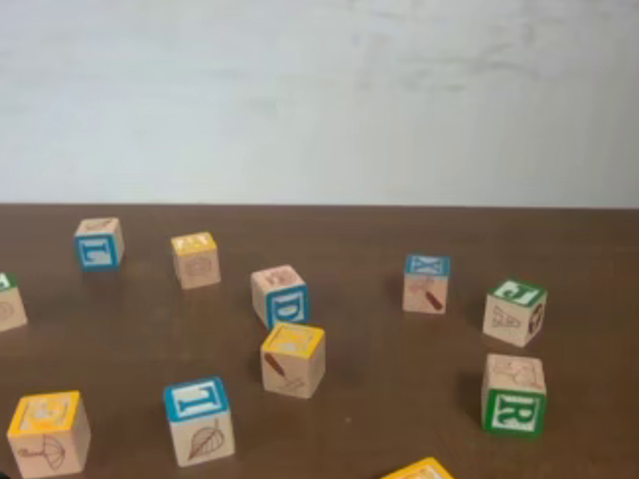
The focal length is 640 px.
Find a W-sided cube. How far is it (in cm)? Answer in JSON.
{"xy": [196, 405], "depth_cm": 32.2}
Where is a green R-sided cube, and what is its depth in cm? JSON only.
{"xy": [511, 397], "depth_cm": 33.5}
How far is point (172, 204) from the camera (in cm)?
63.3
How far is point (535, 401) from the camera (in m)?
0.333
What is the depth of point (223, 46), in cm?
55.4
